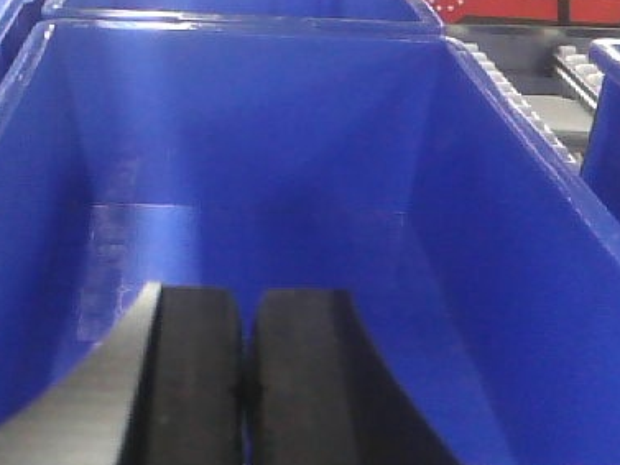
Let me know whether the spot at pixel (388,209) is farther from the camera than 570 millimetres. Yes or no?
Yes.
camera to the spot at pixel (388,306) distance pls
Estimated at 626 millimetres.
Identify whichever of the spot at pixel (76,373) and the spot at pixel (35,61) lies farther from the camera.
The more distant is the spot at pixel (35,61).
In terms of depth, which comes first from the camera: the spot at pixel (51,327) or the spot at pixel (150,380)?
I'd say the spot at pixel (150,380).
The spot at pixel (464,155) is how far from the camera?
It's roughly 611 millimetres from the lens.
